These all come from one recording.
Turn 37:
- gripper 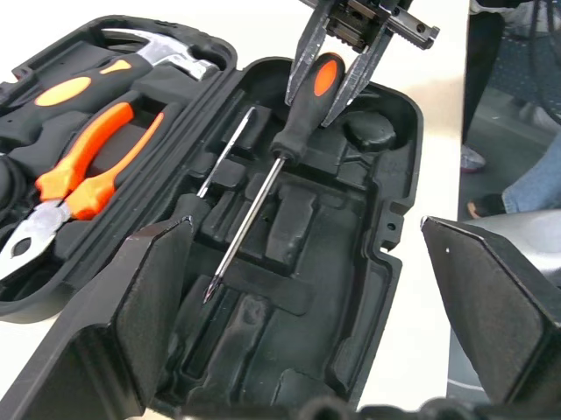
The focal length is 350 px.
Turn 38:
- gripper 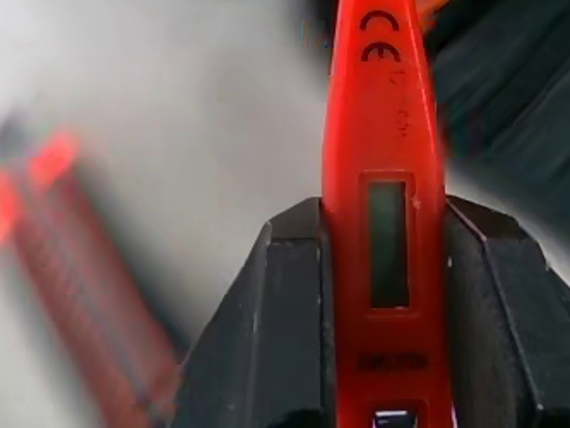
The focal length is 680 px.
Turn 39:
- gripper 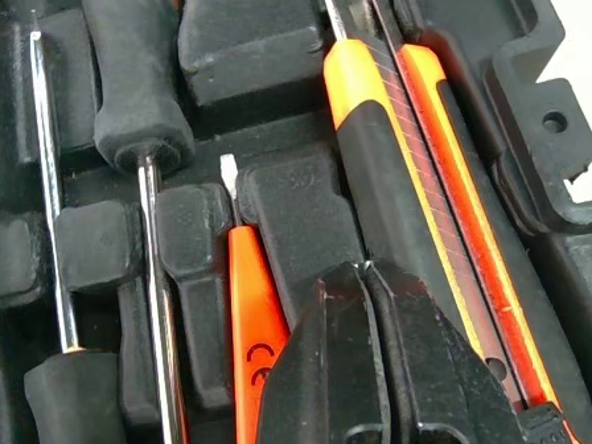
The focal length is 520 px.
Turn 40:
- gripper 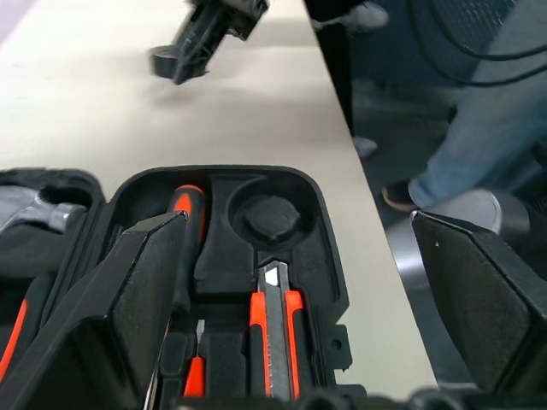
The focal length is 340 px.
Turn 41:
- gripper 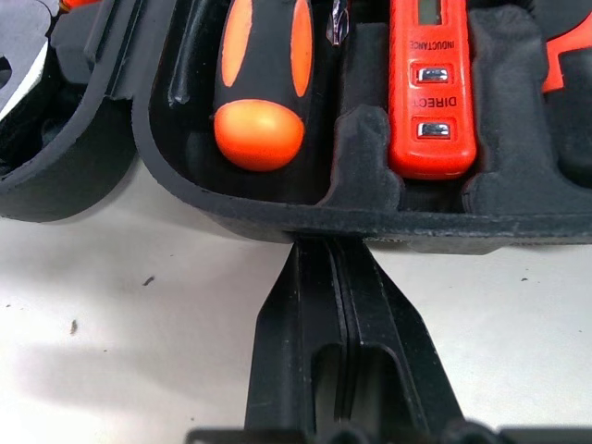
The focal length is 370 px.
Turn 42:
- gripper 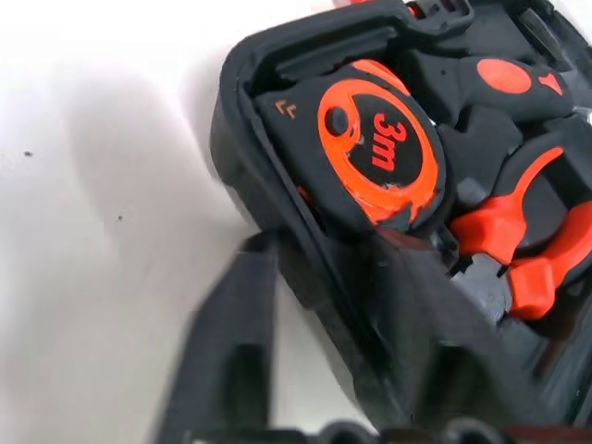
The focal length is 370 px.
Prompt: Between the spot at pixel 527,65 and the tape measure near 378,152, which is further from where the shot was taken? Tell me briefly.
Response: The farther one is the spot at pixel 527,65.

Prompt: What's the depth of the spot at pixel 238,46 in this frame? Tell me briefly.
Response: About 9.3 cm from the camera.

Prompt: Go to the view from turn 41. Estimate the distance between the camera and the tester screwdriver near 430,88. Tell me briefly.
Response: That's 9.6 cm.

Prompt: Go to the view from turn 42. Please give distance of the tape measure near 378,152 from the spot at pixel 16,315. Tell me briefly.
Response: Approximately 9.9 cm.

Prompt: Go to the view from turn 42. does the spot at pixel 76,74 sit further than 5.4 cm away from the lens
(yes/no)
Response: Yes.

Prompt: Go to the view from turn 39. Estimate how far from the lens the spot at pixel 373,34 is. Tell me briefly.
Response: Roughly 12.4 cm from the viewpoint.

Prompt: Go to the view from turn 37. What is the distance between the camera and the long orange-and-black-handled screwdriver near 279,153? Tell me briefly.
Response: Somewhere near 20.7 cm.

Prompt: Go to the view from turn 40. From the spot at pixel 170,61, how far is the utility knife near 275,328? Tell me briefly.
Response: Straight line: 26.8 cm.

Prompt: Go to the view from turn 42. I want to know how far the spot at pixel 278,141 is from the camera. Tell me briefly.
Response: Estimated at 9.2 cm.

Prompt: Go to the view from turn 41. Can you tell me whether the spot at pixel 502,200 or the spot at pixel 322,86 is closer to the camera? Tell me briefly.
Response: The nearer one is the spot at pixel 502,200.

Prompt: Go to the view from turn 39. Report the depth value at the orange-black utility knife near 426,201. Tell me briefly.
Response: 10.4 cm from the camera.

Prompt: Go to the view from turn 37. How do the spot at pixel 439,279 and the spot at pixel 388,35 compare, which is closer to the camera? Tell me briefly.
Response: The spot at pixel 439,279 sits closer.

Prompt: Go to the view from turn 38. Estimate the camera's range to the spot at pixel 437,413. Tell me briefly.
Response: That's 8.6 cm.

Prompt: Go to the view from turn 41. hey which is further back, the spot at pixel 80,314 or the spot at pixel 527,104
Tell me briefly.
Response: Probably the spot at pixel 80,314.

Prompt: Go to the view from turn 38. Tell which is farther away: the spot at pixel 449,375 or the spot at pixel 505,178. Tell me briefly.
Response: I think the spot at pixel 505,178.

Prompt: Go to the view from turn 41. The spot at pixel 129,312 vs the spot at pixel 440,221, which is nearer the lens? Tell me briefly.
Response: the spot at pixel 440,221

